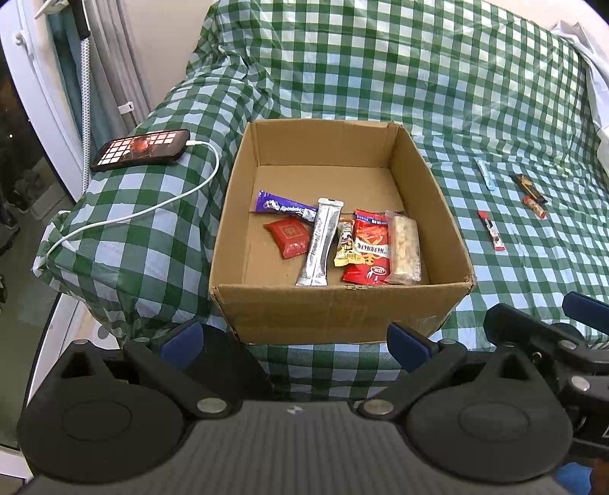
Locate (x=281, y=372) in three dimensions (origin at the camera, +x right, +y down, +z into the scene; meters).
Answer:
(-0.021, 0.164, 0.367)

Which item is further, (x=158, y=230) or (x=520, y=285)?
(x=520, y=285)

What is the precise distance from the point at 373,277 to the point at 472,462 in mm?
335

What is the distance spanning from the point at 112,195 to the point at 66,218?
0.075 metres

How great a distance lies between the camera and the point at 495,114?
588 mm

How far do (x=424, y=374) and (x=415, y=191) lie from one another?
0.397 metres

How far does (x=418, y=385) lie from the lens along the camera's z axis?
0.066 meters

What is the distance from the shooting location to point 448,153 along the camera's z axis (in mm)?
597

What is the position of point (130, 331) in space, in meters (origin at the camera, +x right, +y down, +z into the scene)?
(-0.210, 0.097, 0.304)

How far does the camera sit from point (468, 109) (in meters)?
0.605

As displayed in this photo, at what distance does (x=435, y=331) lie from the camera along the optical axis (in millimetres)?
334

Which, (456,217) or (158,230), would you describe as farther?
(456,217)

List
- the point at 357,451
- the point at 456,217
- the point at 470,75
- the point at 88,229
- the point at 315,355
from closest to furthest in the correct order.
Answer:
the point at 357,451 < the point at 88,229 < the point at 315,355 < the point at 456,217 < the point at 470,75

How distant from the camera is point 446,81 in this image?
0.573 meters

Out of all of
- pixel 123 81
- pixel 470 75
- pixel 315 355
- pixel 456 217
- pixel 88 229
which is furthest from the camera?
pixel 123 81

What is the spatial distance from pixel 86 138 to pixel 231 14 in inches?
19.59

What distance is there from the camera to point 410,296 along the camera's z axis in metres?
0.264

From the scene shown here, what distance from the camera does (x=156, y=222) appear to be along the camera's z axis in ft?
1.000

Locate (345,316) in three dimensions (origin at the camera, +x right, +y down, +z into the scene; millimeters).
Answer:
(52, 66, 293)

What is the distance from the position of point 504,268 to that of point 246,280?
432 millimetres

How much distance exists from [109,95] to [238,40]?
0.409 metres

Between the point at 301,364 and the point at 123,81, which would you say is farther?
the point at 123,81

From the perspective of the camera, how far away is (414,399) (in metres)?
0.060
